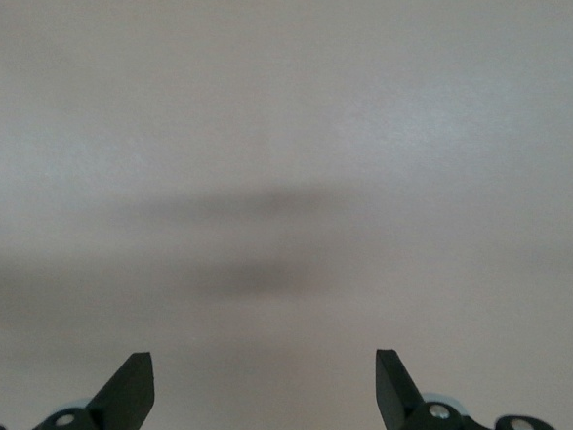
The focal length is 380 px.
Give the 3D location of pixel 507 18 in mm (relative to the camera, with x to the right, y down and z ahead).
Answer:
(218, -195, 371)

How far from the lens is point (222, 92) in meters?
0.426

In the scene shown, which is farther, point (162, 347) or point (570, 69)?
point (162, 347)

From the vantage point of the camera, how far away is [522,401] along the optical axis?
0.415 metres

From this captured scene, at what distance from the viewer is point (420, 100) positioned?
394 millimetres

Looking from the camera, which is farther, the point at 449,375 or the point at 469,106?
the point at 449,375

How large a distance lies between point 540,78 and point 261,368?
0.441 meters

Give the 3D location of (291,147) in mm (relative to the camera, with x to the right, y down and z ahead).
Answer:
(5, -75, 422)

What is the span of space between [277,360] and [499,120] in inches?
14.32

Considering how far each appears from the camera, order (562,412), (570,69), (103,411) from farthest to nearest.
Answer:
(562,412), (570,69), (103,411)

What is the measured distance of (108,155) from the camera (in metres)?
0.459

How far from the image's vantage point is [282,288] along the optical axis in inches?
17.48

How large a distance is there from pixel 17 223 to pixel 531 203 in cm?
61.6

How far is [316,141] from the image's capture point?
416 mm

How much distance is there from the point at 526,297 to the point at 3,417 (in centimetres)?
70.5

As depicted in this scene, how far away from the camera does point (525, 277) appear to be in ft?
1.307

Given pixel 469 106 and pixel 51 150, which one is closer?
pixel 469 106

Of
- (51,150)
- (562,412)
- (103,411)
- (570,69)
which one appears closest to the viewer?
(103,411)

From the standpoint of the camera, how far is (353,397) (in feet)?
1.466

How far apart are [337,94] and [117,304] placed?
0.373 metres

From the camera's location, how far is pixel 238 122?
1.403 ft

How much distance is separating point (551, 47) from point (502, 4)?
0.064m

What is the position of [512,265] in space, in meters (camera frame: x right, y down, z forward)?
(0.243, 0.054, 0.399)
